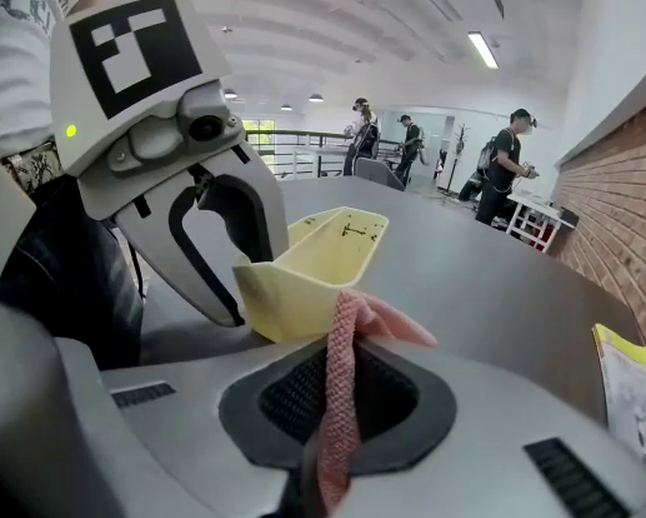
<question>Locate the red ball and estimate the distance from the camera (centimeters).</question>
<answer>I can't answer that: there isn't a red ball in the photo.</answer>
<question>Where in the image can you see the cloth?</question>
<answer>x=344, y=353</answer>
